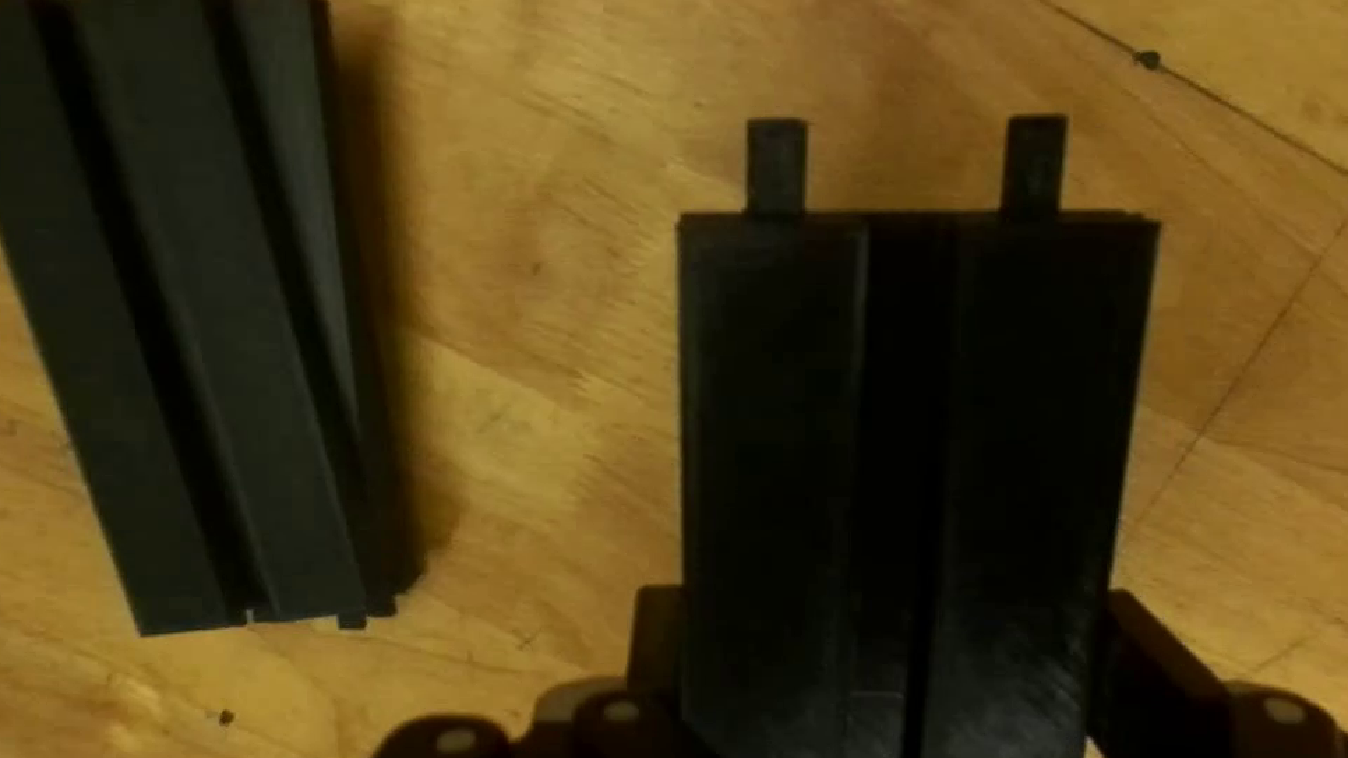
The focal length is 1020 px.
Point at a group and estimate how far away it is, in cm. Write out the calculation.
Pixel: (190, 300)
Endpoints: (30, 331), (350, 281)
Size in the image = sqrt((350 - 30)^2 + (331 - 281)^2) = 324 px
Physical size ≈ 7.5 cm
Distance = focal length * physical size / size in the image = 1020 * 7.5 / 324 = 23.6 cm
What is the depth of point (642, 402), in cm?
30.2
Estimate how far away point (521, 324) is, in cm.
29.7
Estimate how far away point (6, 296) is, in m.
0.30
